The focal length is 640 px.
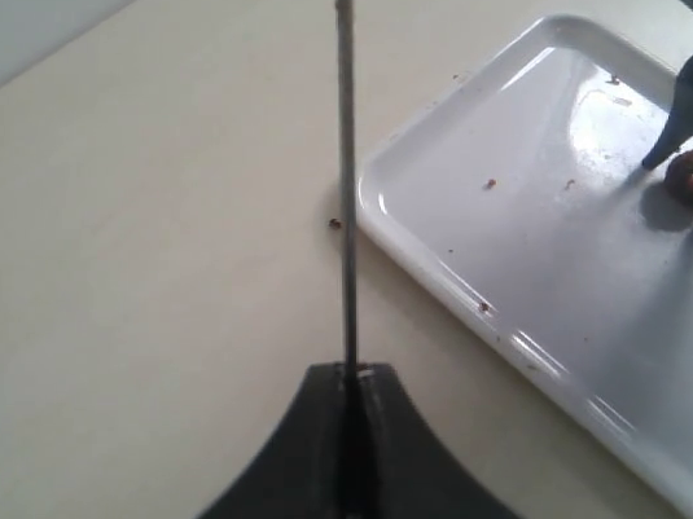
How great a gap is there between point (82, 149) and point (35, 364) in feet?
0.348

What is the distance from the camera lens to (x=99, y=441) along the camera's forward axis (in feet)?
0.799

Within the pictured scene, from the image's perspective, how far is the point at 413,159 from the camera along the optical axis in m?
0.310

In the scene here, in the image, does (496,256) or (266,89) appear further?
(266,89)

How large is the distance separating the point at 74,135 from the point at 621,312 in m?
0.266

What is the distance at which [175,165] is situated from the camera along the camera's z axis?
0.303 metres

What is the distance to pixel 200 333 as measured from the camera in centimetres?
26.5

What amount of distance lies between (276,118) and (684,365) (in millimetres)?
218

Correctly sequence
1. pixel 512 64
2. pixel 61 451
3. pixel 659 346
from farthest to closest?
pixel 512 64
pixel 659 346
pixel 61 451

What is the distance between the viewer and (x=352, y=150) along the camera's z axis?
308 millimetres

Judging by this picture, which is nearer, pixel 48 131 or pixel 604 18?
pixel 48 131

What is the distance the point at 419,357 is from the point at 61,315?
0.489ft

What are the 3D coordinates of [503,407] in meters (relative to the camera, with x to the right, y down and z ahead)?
(0.063, 0.060, 0.261)

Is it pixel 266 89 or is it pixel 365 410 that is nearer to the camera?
pixel 365 410

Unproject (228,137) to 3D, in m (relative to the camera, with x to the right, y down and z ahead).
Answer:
(-0.058, -0.060, 0.313)

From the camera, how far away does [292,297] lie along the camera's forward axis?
0.276m

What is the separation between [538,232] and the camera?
0.977ft

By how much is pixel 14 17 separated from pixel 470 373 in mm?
270

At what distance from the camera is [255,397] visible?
255mm

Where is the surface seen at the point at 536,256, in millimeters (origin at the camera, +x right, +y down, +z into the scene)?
(87, -1, 292)

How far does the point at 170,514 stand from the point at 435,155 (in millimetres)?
195

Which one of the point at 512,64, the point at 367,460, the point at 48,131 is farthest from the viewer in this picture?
the point at 512,64

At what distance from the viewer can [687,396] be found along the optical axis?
26.8cm
